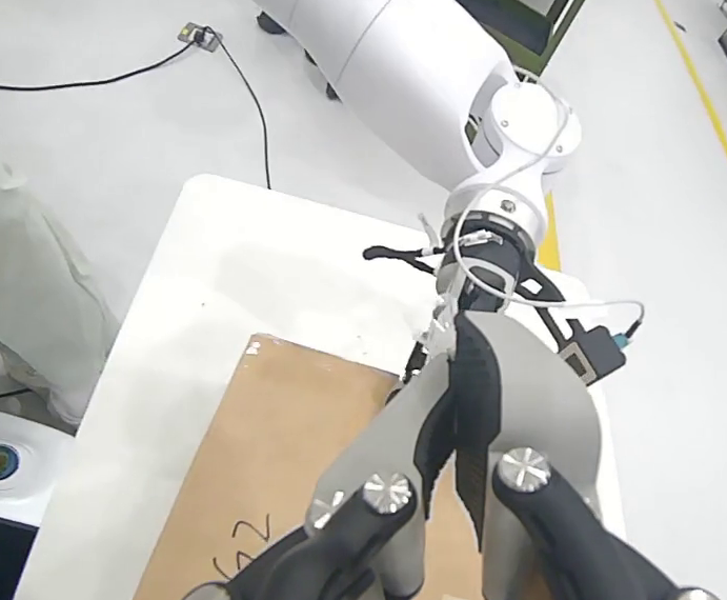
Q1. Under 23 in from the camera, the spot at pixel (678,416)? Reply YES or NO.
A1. NO

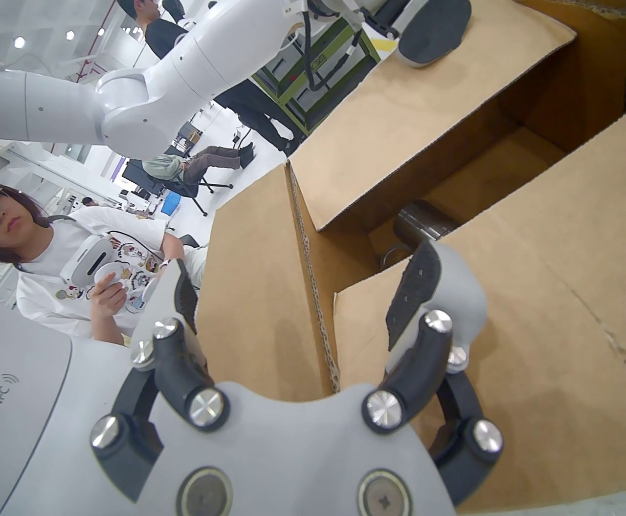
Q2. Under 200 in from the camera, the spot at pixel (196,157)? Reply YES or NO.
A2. YES

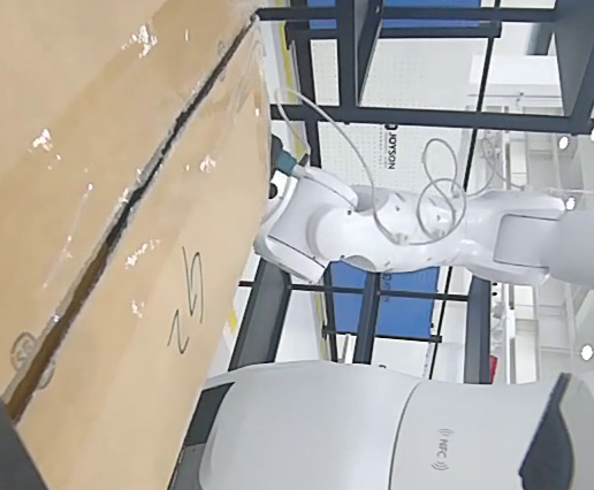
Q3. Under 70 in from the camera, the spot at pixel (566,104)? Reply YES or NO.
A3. YES

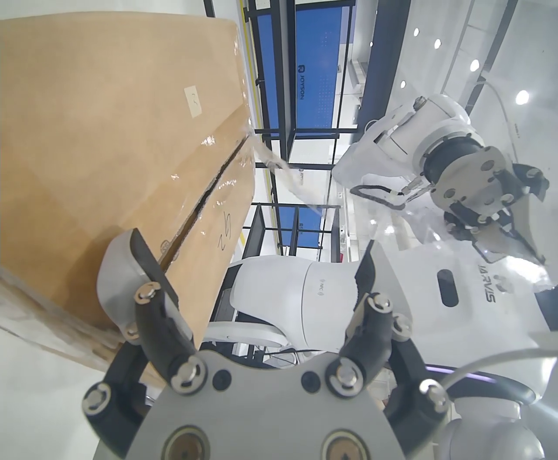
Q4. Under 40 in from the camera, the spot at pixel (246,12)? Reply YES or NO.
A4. NO

